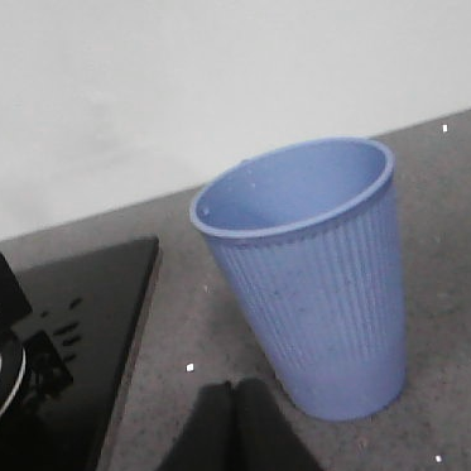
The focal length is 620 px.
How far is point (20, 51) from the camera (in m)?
0.524
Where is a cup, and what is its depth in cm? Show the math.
Position in the image: (320, 184)
Opposite edges: (288, 147), (307, 413)
Size in the image = √((307 − 288)² + (413 − 147)²) = 267 px
Physical size ≈ 11.8 cm
Distance = focal length × physical size ÷ size in the image = 620 × 11.8 ÷ 267 = 27.4 cm
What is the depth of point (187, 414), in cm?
30.8
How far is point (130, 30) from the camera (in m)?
0.515
